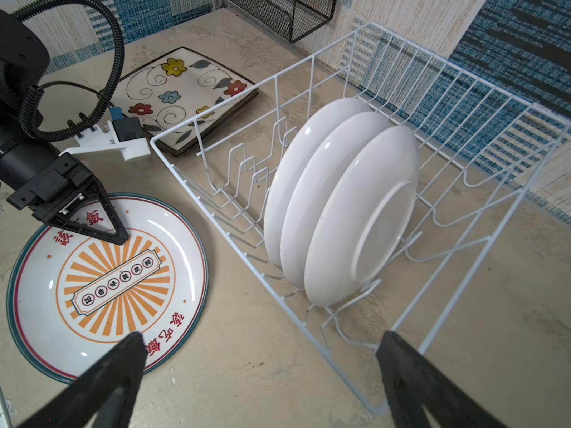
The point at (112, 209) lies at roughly 27.2 cm from the camera.
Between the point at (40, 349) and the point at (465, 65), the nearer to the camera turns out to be the point at (40, 349).
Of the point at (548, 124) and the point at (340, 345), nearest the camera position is the point at (340, 345).
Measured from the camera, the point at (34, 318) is 24.4 cm away.
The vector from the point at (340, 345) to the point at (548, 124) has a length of 45.2 cm.
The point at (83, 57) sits 55.4 cm from the camera.
